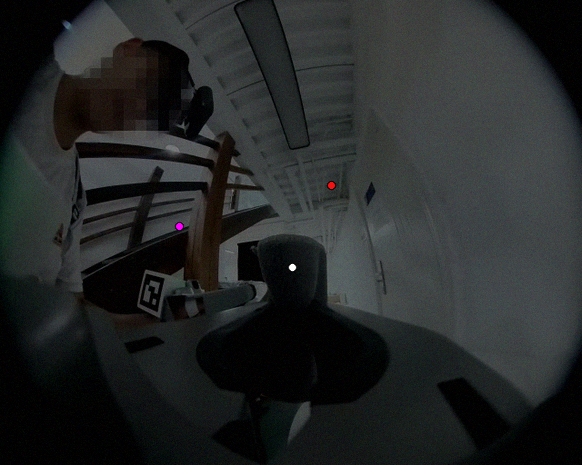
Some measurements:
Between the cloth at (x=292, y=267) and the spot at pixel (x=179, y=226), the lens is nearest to the cloth at (x=292, y=267).
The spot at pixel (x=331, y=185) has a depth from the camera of 2.38 m.
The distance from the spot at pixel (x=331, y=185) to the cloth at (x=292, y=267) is 2.55 m.
